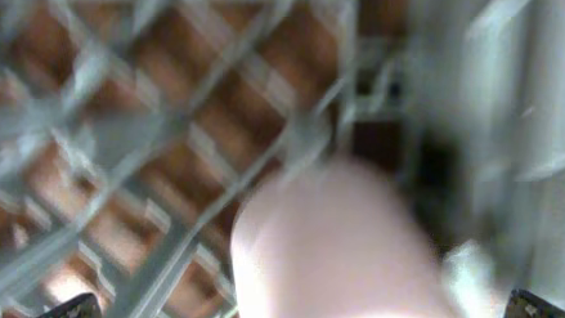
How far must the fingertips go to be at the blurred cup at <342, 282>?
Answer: 1.9 centimetres.
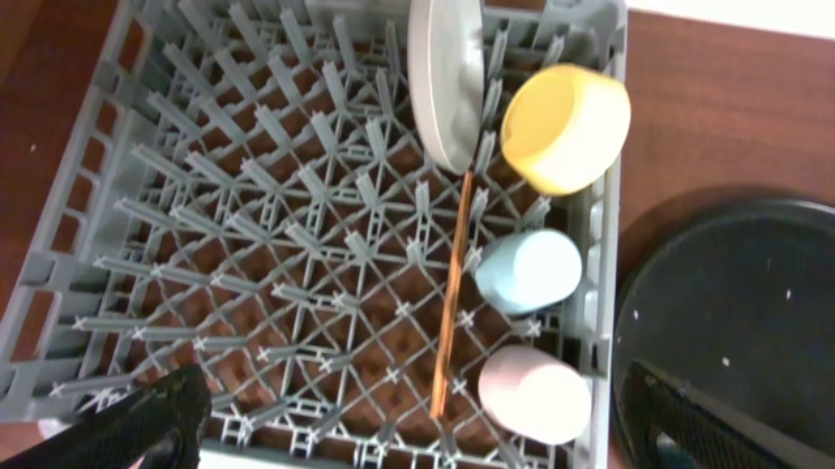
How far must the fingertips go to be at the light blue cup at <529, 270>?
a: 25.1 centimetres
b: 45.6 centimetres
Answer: a
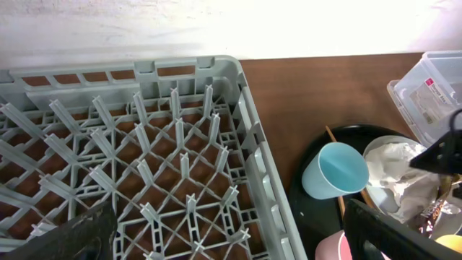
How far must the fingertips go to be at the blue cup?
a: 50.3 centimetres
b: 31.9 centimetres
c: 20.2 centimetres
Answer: b
